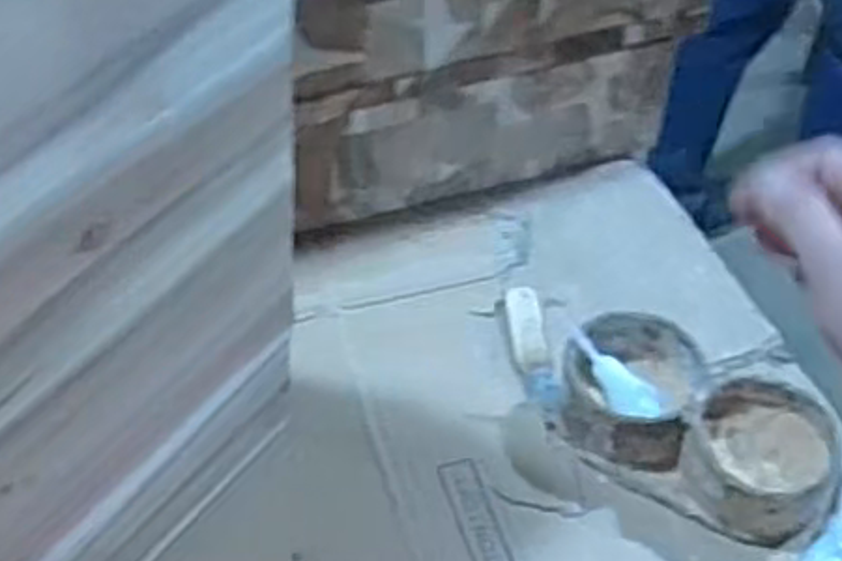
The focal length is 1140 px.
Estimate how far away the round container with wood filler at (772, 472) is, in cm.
65.9
